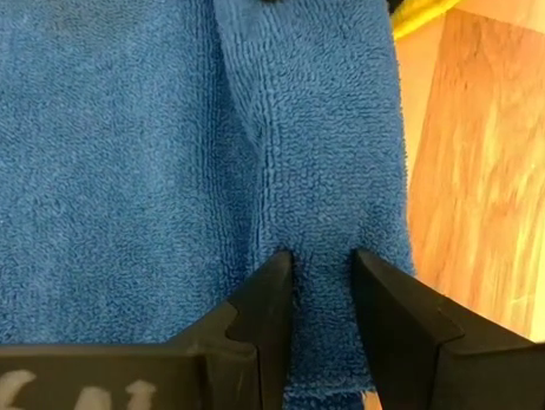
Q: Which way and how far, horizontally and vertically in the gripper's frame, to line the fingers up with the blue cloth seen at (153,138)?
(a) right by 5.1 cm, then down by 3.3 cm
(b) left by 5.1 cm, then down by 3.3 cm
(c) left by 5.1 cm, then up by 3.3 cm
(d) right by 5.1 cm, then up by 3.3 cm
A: c
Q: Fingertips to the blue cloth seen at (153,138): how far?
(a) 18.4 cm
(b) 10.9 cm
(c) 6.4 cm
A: c
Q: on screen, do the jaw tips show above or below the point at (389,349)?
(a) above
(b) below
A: a
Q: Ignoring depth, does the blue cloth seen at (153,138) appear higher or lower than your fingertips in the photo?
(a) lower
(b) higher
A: b
